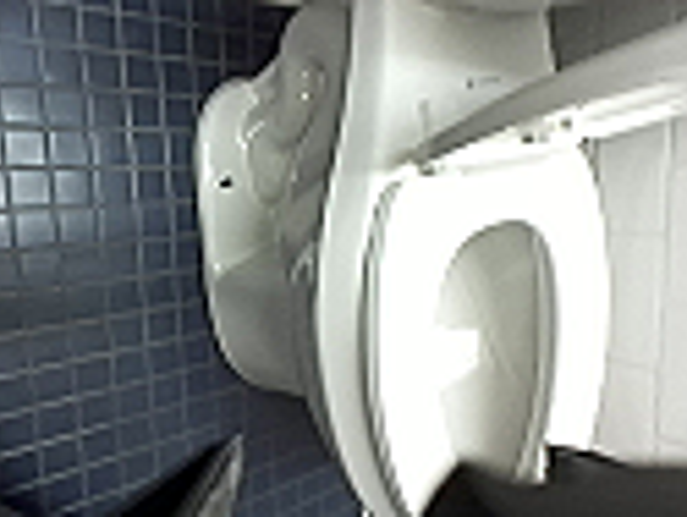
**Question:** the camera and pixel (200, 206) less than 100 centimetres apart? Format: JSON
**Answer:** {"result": true}

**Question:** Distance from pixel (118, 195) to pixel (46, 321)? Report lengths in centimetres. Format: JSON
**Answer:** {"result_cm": 19.5}

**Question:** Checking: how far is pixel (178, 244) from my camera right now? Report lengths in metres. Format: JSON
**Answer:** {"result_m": 0.719}

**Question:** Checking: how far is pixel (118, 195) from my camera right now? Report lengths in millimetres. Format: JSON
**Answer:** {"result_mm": 661}

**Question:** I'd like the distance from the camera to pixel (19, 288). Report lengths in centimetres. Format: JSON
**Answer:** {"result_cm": 58.8}

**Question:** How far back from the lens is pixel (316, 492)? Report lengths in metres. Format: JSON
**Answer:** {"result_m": 0.930}

